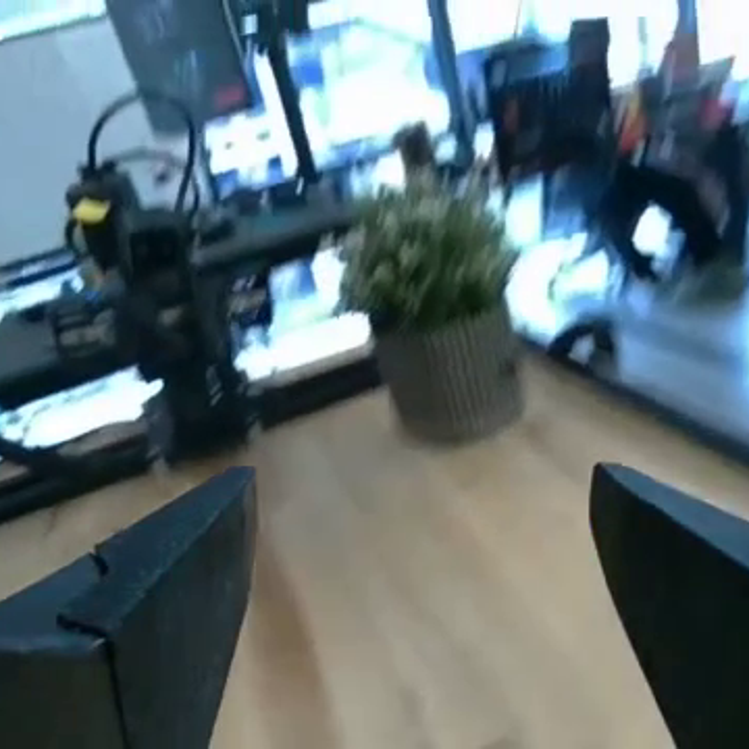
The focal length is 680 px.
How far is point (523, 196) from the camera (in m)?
3.07
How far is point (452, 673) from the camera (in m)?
0.38
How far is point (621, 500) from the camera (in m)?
0.10
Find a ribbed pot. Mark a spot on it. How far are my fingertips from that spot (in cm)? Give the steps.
Where the fingertips would meet: pixel (433, 492), depth ≈ 10.9 cm
Ribbed pot: pixel (450, 373), depth ≈ 58.3 cm
Forward = object depth - fingertip depth = 58.3 - 10.9 = 47.4 cm
Right of the fingertips ≈ 6.0 cm
Down from the fingertips ≈ -2.2 cm
Total distance = √(forward² + right² + down²) = √(47.4² + 6.0² + (-2.2)²) = 47.8 cm
